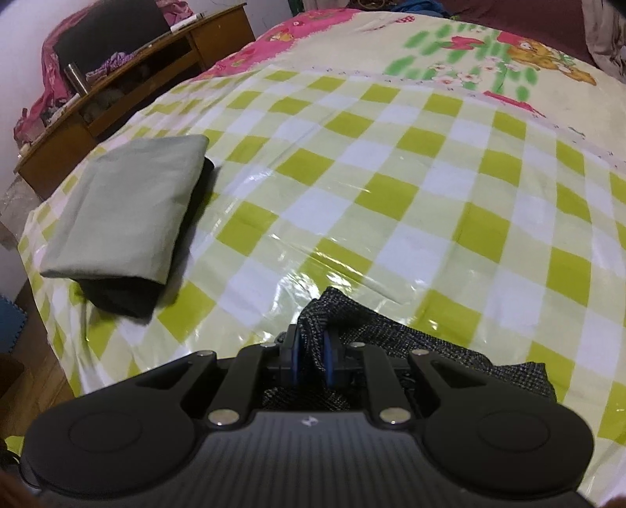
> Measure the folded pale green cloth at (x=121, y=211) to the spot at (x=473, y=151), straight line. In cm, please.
The folded pale green cloth at (x=121, y=211) and the spot at (x=473, y=151) sit about 43.7 centimeters from each other.
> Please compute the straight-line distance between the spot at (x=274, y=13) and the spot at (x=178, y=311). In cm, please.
A string stretched from the spot at (x=274, y=13) to the spot at (x=178, y=311) would measure 235.0 centimeters.
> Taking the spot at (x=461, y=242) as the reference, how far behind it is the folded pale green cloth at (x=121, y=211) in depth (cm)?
Along the optical axis, the folded pale green cloth at (x=121, y=211) is offset behind the spot at (x=461, y=242) by 4.1 centimeters.
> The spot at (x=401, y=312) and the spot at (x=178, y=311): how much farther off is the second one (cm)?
The spot at (x=178, y=311) is more remote from the camera than the spot at (x=401, y=312) by 5.3 centimeters.
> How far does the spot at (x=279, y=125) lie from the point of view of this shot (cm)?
The distance between the lens and the spot at (x=279, y=125) is 40.2 centimeters.
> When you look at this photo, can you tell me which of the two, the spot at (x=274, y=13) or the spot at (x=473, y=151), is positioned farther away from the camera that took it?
Between the spot at (x=274, y=13) and the spot at (x=473, y=151), the one lying at greater depth is the spot at (x=274, y=13).
